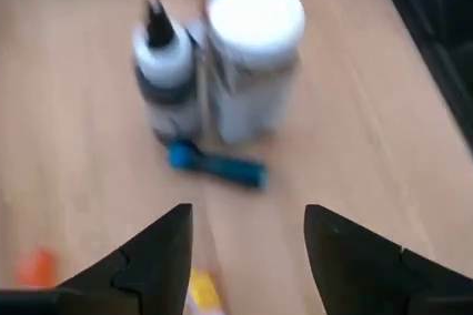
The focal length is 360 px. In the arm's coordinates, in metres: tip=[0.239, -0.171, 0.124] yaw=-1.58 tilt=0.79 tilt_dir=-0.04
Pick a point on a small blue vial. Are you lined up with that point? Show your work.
Small blue vial: at (218, 165)
Spot straight below the gripper: (228, 279)
Error right in the picture ~ -0.008 m
Error up in the picture ~ 0.071 m
Picture right, in the arm's axes = (cos(yaw), sin(yaw)) = (cos(-1.58), sin(-1.58)) = (-0.009, -1.000)
Picture up, in the arm's axes = (-sin(yaw), cos(yaw)) = (1.000, -0.009)
Move = error right * picture right + error up * picture up = -0.008 * (-0.009, -1.000) + 0.071 * (1.000, -0.009) = (0.071, 0.007) m
New position = tip + move = (0.239, -0.171) + (0.071, 0.007) = (0.310, -0.164) m
Distance to move = sqrt(0.071**2 + 0.007**2) = 0.071 m
Lined up (within 0.02 m)? 0.071 >= 0.02, so no
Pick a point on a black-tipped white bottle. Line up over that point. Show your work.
Black-tipped white bottle: at (162, 63)
Spot straight below the gripper: (228, 279)
Error right in the picture ~ -0.036 m
Error up in the picture ~ 0.088 m
Picture right, in the arm's axes = (cos(yaw), sin(yaw)) = (cos(-1.58), sin(-1.58)) = (-0.009, -1.000)
Picture up, in the arm's axes = (-sin(yaw), cos(yaw)) = (1.000, -0.009)
Move = error right * picture right + error up * picture up = -0.036 * (-0.009, -1.000) + 0.088 * (1.000, -0.009) = (0.088, 0.035) m
New position = tip + move = (0.239, -0.171) + (0.088, 0.035) = (0.327, -0.136) m
Distance to move = sqrt(0.088**2 + 0.035**2) = 0.095 m
Lined up before moving (within 0.02 m)? 0.095 >= 0.02, so no
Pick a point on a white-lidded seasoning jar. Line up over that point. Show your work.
White-lidded seasoning jar: at (251, 52)
Spot straight below the gripper: (228, 279)
Error right in the picture ~ 0.006 m
Error up in the picture ~ 0.089 m
Picture right, in the arm's axes = (cos(yaw), sin(yaw)) = (cos(-1.58), sin(-1.58)) = (-0.009, -1.000)
Picture up, in the arm's axes = (-sin(yaw), cos(yaw)) = (1.000, -0.009)
Move = error right * picture right + error up * picture up = 0.006 * (-0.009, -1.000) + 0.089 * (1.000, -0.009) = (0.089, -0.007) m
New position = tip + move = (0.239, -0.171) + (0.089, -0.007) = (0.328, -0.178) m
Distance to move = sqrt(0.089**2 + (-0.007)**2) = 0.089 m
Lined up before moving (within 0.02 m)? 0.089 >= 0.02, so no
